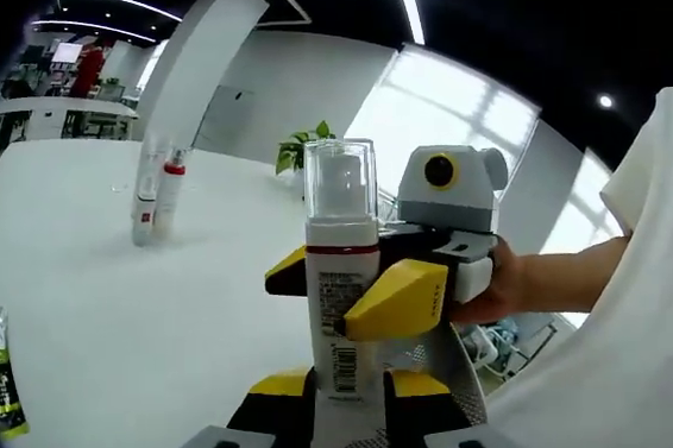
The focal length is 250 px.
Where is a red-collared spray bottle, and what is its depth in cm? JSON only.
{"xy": [339, 166], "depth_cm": 8.8}
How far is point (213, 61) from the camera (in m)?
1.876
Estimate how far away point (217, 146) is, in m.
2.958
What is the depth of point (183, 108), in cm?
201.3
